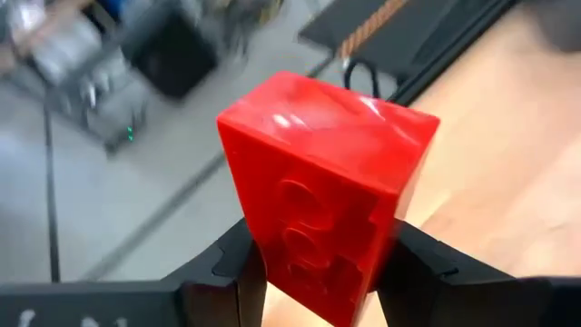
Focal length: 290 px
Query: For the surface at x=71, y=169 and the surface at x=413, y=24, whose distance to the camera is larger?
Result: the surface at x=71, y=169
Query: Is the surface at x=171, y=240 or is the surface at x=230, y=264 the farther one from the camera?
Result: the surface at x=171, y=240
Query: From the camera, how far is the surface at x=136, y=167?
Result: 2.06m
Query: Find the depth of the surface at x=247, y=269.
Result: 0.06m
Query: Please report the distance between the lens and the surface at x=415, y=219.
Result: 0.30m
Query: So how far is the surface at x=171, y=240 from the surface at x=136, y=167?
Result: 0.76m
